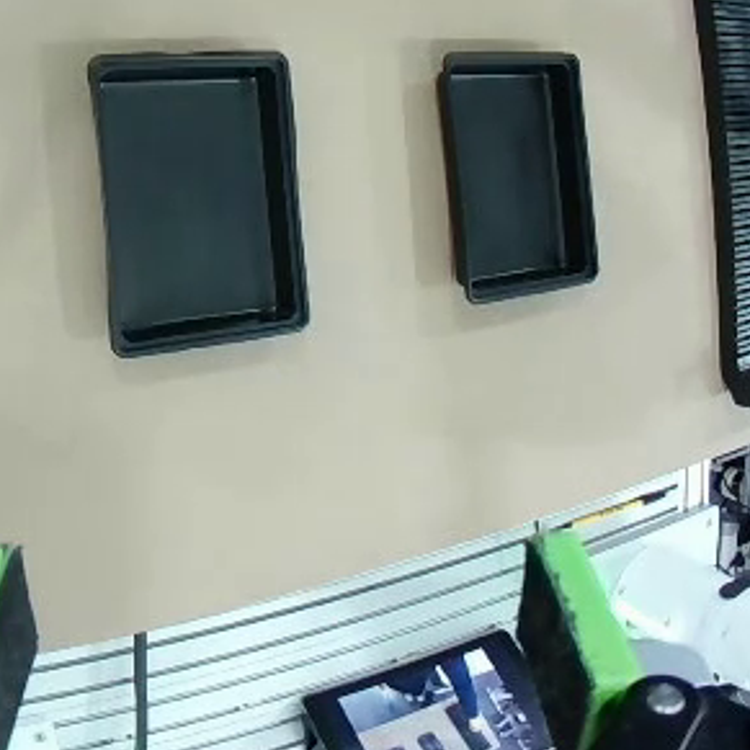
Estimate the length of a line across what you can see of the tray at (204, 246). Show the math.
Actual span ≈ 18.8 cm
Edge pixels: (187, 56), (210, 344)
Span in the image = √((210 − 187)² + (344 − 56)²) = 289 px
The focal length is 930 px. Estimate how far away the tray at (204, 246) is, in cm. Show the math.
Distance from the camera = focal length × actual span / span in the image = 930 × 18.8 / 289 = 60.5 cm
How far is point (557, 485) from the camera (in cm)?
77.5
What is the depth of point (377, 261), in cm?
68.6
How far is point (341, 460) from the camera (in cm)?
68.3
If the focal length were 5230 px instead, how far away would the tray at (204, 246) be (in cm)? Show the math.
Distance from the camera = focal length × actual span / span in the image = 5230 × 18.8 / 289 = 340.2 cm
